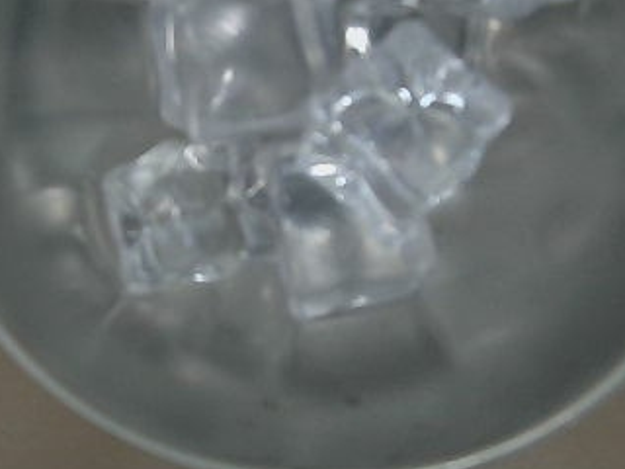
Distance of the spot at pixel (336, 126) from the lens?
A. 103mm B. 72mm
A
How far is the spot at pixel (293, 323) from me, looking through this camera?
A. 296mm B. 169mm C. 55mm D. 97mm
D
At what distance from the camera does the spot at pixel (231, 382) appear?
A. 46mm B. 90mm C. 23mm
B
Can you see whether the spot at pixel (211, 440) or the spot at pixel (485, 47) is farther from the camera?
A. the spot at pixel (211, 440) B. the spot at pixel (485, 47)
B
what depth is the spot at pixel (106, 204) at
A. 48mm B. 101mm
B
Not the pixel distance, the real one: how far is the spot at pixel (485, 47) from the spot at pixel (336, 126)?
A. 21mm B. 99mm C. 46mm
A
